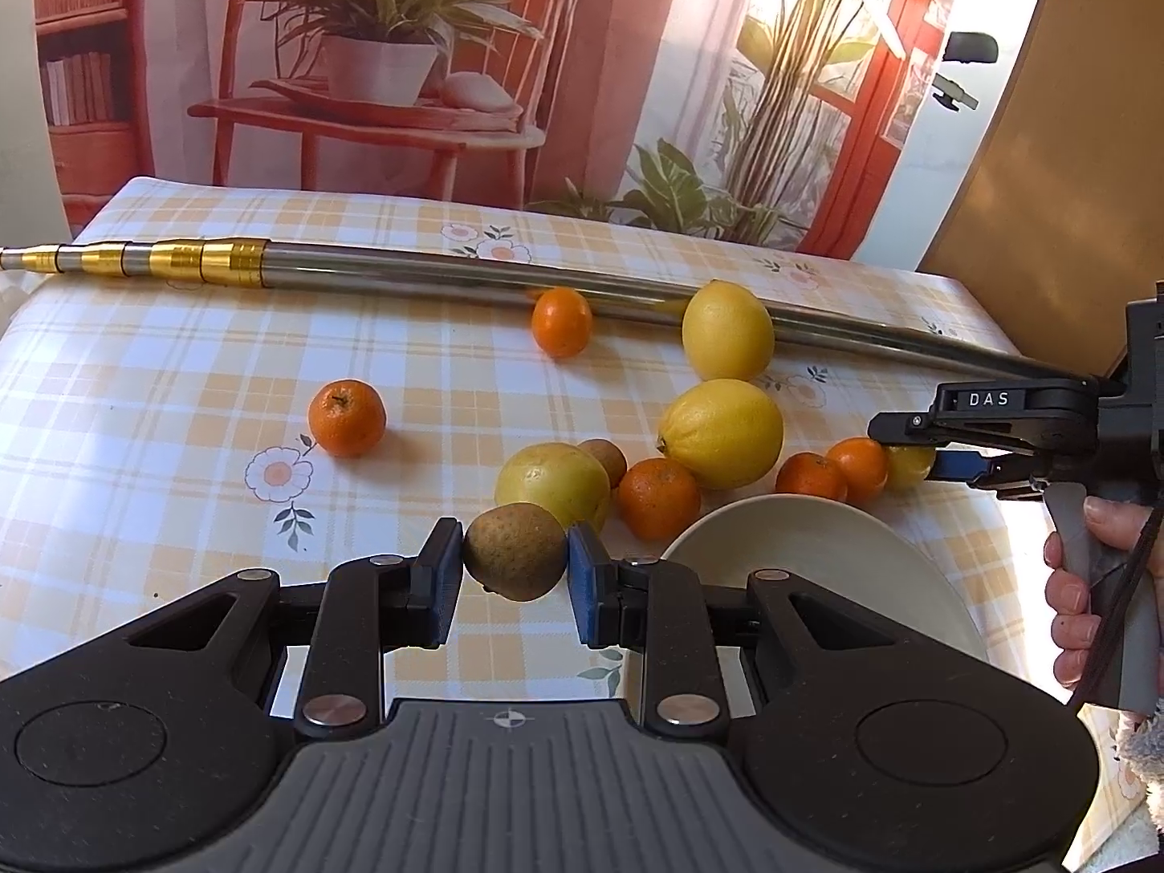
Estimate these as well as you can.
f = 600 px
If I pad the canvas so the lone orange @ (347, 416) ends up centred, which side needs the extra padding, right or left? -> Left
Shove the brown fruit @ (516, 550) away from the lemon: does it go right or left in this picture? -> Left
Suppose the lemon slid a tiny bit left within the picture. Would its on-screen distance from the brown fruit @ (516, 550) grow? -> No
